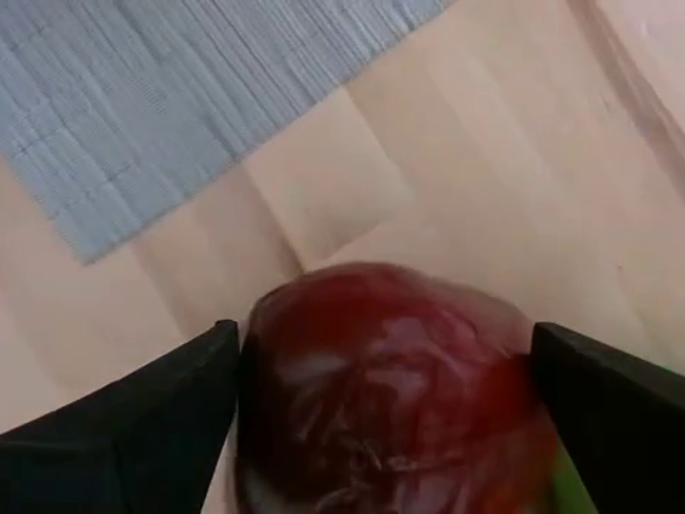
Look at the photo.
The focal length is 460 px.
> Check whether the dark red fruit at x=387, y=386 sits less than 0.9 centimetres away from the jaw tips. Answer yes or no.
No.
